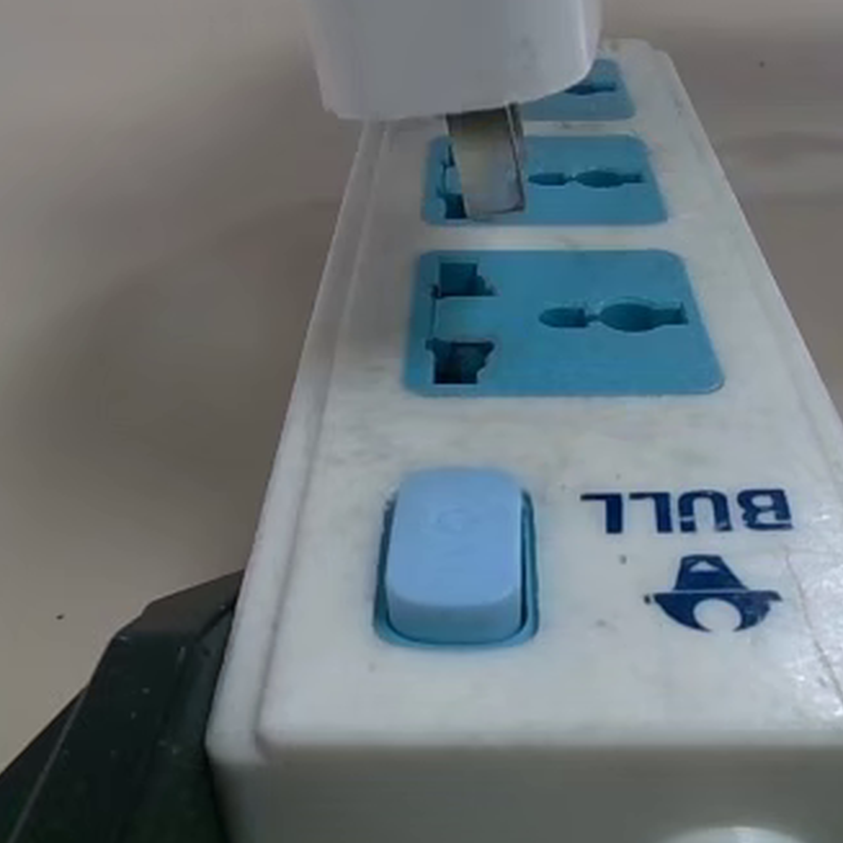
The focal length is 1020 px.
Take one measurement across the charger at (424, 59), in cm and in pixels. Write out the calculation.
True size ≈ 2.3 cm
Opposite edges: (315, 59), (591, 59)
Size in the image = 591 − 315 = 276 px
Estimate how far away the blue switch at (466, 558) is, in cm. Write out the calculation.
True size ≈ 1.2 cm
Opposite edges: (380, 558), (534, 558)
Size in the image = 534 − 380 = 154 px
Distance from the camera = focal length × true size ÷ size in the image = 1020 × 1.2 ÷ 154 = 7.9 cm
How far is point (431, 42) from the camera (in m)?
0.075
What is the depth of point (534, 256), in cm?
11.8
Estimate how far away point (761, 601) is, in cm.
7.7
